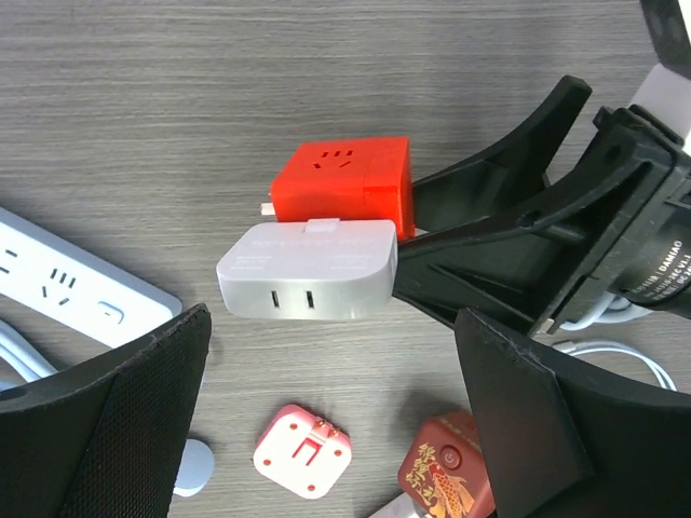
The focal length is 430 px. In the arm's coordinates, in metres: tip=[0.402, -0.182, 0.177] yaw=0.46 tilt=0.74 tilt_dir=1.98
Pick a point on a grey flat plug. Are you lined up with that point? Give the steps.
Grey flat plug: pixel (308, 270)
Going straight down, the gripper lands at: (337, 313)
Error right in the image ≈ -0.010 m
Error up in the image ≈ 0.016 m
Image right, in the arm's axes = (cos(yaw), sin(yaw)) = (cos(0.46), sin(0.46)) = (0.896, 0.444)
Image up, in the arm's axes = (-sin(yaw), cos(yaw)) = (-0.444, 0.896)
Move = error right × image right + error up × image up = -0.010 × (0.896, 0.444) + 0.016 × (-0.444, 0.896) = (-0.016, 0.010) m
Target = tip + move = (0.402, -0.182) + (-0.016, 0.010) = (0.386, -0.172) m
Distance to move = √((-0.016)² + 0.010²) = 0.019 m
Lined up (within 0.02 m)? 0.019 < 0.02, so yes
